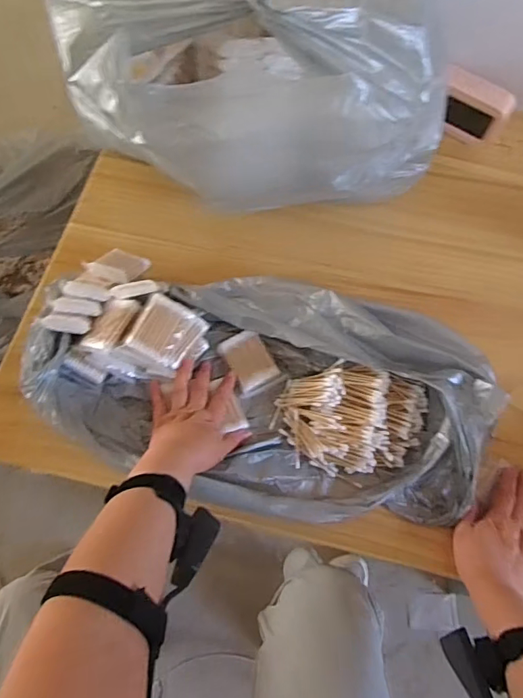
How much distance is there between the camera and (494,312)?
76.6cm

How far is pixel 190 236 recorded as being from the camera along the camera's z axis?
747mm

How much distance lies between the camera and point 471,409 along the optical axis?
572 millimetres

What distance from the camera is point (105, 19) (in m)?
0.558

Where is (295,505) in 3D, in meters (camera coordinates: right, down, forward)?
(0.040, 0.182, 0.572)

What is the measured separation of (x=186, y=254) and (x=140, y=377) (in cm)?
22.0

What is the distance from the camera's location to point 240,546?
1.095 m

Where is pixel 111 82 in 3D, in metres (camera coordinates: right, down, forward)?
(-0.165, -0.292, 0.548)

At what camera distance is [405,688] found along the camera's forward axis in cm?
98.1

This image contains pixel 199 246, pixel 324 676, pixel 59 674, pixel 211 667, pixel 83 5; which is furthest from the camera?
pixel 211 667

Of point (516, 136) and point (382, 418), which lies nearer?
point (382, 418)

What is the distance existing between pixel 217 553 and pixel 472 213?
838 millimetres

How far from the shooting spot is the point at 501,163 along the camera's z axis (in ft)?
2.735

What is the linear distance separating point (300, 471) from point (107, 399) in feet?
0.846

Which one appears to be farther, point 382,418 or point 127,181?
point 127,181

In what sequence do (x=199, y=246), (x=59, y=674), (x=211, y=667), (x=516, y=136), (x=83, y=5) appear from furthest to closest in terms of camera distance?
(x=211, y=667) > (x=516, y=136) > (x=199, y=246) > (x=83, y=5) > (x=59, y=674)

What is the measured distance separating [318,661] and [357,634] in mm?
53

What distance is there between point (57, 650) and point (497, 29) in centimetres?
114.7

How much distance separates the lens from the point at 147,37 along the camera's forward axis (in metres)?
0.539

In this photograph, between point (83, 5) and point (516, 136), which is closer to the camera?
point (83, 5)

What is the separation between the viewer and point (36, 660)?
0.922 feet

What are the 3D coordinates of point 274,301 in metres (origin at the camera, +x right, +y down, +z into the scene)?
(0.016, -0.063, 0.657)

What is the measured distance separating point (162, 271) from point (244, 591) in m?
0.727
